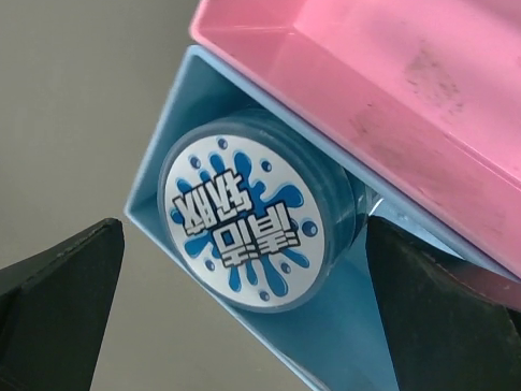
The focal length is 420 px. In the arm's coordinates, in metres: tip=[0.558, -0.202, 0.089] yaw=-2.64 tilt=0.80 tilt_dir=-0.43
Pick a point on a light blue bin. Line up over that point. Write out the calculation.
Light blue bin: pixel (331, 377)
Going straight down, the gripper lands at: (242, 227)
Gap right in the image ≈ 0.037 m
Gap up in the image ≈ -0.047 m
Image right, in the arm's axes = (cos(yaw), sin(yaw)) = (cos(-2.64), sin(-2.64)) = (-0.877, -0.481)
Image up, in the arm's axes = (-sin(yaw), cos(yaw)) = (0.481, -0.877)
Move = gap right × image right + gap up × image up = 0.037 × (-0.877, -0.481) + (-0.047) × (0.481, -0.877) = (-0.055, 0.023) m
New position = tip + move = (0.558, -0.202) + (-0.055, 0.023) = (0.503, -0.179) m
Distance to move = √((-0.055)² + 0.023²) = 0.060 m
Lined up before the move (within 0.02 m)? 0.060 ≥ 0.02, so no
